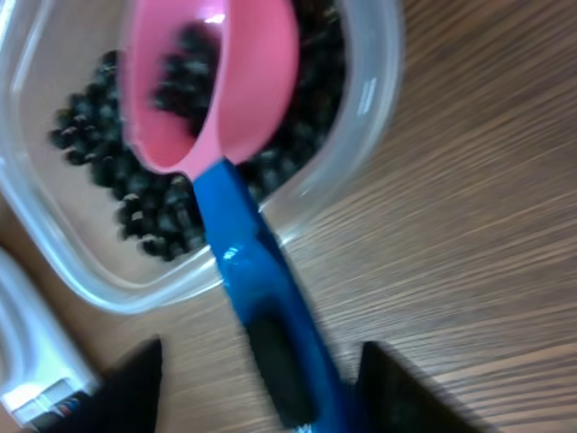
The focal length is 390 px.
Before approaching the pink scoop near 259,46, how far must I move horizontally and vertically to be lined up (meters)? Left: 0.002 m, up: 0.069 m.
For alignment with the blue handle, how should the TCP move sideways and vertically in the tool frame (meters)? Left: 0.001 m, up: 0.017 m.
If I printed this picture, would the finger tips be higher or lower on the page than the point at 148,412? Higher.
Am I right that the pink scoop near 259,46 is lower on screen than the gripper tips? No.
